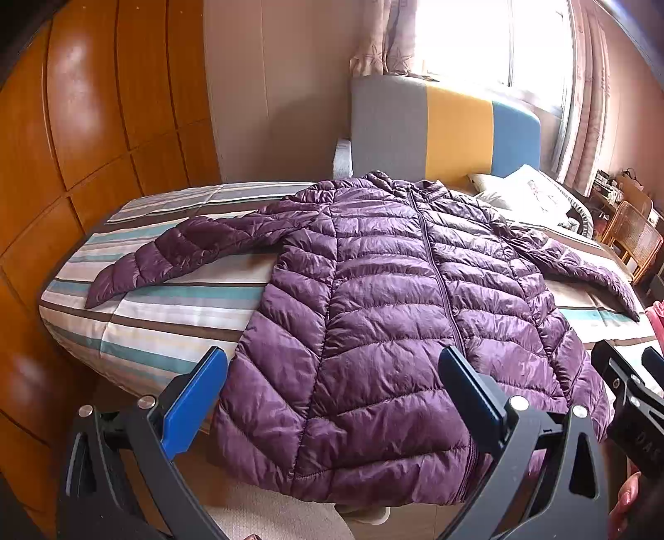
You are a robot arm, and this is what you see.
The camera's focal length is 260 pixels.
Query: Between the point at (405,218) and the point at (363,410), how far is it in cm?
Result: About 33.1 centimetres.
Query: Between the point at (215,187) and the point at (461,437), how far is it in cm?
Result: About 74.4 centimetres.
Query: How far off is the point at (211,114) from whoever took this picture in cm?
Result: About 128.2 centimetres.
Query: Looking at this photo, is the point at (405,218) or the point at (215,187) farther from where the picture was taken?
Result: The point at (215,187).
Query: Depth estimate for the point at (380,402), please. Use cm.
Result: About 18.9 centimetres.
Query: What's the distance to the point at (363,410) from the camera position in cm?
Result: About 18.7 centimetres.
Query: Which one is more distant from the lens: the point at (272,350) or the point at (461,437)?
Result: The point at (272,350).
